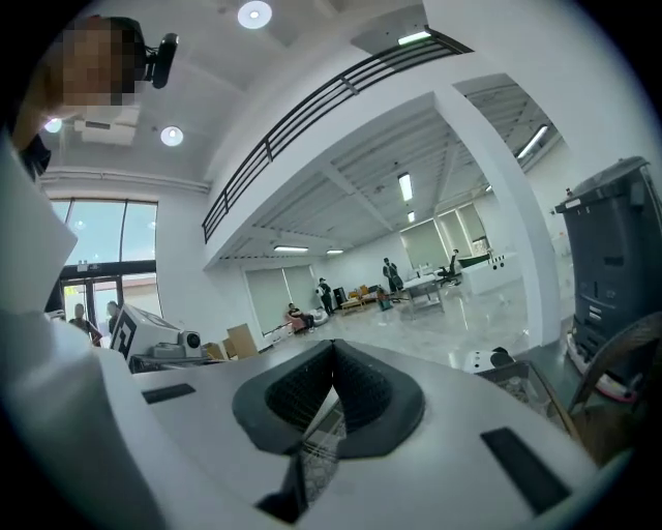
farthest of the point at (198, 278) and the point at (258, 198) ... point at (198, 278)
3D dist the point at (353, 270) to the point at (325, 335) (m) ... 3.23
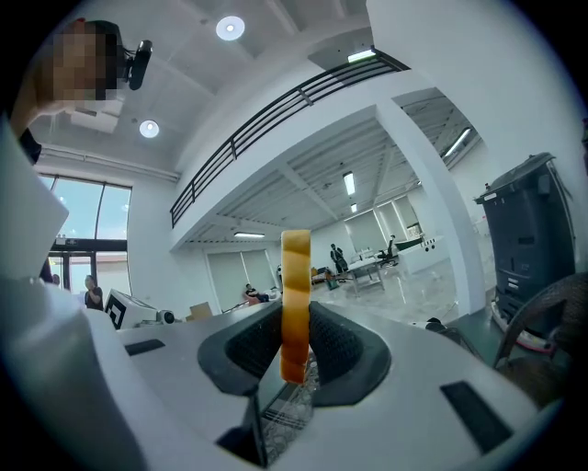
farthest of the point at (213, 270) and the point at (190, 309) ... point at (213, 270)
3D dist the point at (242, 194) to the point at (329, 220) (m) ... 4.21
